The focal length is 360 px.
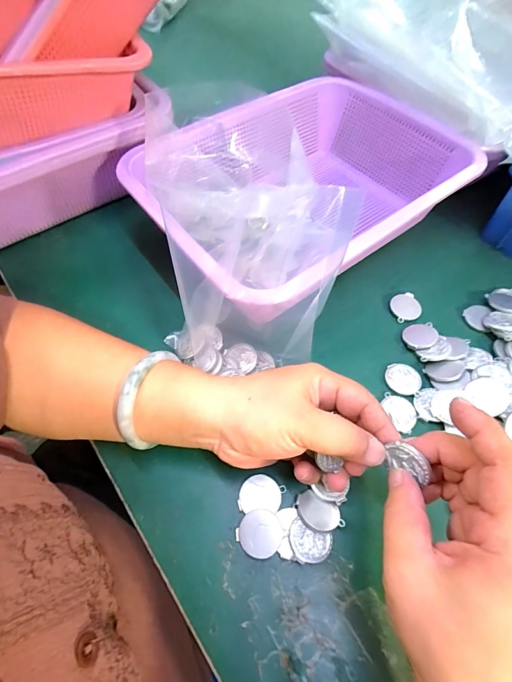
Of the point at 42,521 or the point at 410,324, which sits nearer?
the point at 42,521

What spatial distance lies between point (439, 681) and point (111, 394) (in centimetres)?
21.5

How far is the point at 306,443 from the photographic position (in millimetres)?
205

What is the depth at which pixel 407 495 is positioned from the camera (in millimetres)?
193

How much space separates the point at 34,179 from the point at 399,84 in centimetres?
38.4

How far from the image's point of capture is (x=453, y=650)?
0.478 ft

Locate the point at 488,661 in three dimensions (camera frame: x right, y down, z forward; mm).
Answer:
(92, 127, 142)

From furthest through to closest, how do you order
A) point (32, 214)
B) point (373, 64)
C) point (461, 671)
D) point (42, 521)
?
point (373, 64) → point (32, 214) → point (42, 521) → point (461, 671)

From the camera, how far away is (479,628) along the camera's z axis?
0.470 feet

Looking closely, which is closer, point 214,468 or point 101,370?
point 101,370

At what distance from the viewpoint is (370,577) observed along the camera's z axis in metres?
0.235

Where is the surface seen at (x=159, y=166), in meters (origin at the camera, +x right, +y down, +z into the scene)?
(-0.093, -0.170, 0.348)

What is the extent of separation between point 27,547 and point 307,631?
0.169m

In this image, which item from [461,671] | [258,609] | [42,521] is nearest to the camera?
[461,671]

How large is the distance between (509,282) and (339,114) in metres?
0.279

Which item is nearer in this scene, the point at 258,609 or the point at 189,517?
the point at 258,609

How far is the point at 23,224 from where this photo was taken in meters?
0.358

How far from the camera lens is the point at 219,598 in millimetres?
227

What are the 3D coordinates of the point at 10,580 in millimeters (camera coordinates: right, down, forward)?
(-104, 102, 153)

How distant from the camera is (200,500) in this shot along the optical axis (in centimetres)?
25.7

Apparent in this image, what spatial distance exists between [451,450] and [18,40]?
41.6cm

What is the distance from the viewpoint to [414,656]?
6.09 inches

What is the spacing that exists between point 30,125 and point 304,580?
0.424 metres
